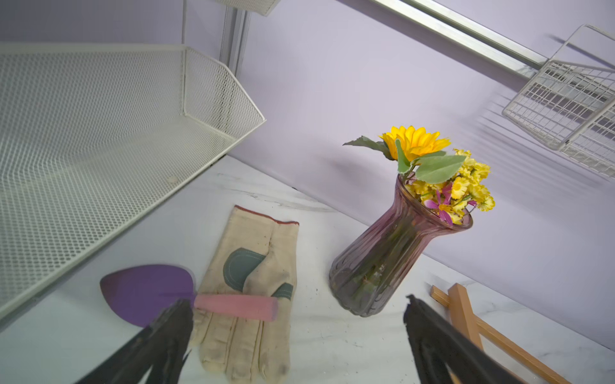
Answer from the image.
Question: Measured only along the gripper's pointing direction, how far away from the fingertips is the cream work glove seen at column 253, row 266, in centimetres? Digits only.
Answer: 18.8

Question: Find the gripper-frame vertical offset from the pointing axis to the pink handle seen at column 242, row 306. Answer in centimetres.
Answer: down 15.4

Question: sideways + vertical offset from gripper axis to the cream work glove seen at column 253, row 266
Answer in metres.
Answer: left 0.078, then down 0.165

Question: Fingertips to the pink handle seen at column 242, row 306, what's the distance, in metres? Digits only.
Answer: 0.207

